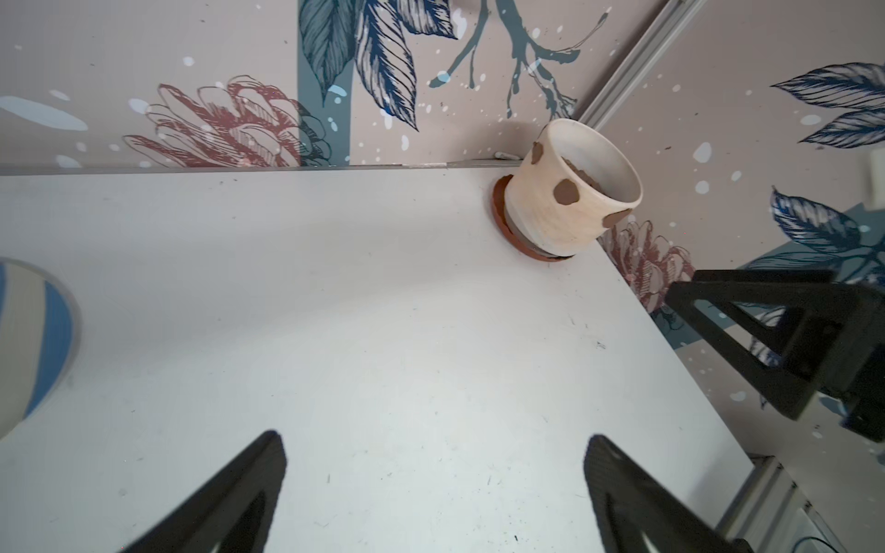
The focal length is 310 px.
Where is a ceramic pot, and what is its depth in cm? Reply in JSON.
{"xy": [573, 191], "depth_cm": 49.1}
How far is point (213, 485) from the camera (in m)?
0.07
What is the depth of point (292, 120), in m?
0.50
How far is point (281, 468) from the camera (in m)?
0.10
